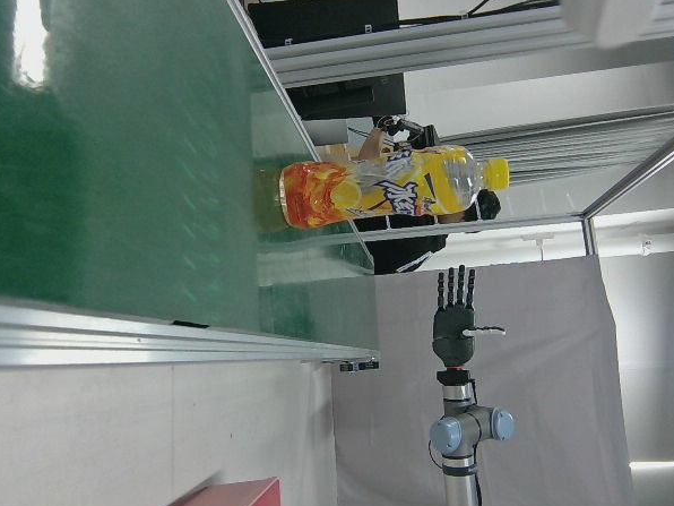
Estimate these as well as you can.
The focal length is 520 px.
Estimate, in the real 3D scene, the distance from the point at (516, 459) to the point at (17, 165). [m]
1.79 m
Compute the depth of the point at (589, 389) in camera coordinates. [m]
1.67 m
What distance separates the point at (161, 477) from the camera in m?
0.64 m
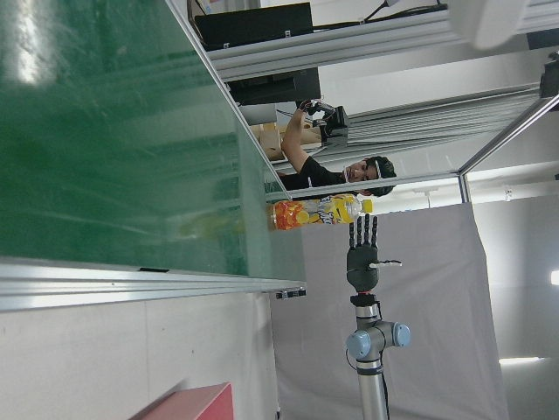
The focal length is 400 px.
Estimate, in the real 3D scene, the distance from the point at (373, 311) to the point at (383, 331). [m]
0.08 m
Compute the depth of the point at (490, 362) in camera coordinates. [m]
1.63 m
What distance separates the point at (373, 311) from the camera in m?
1.37 m
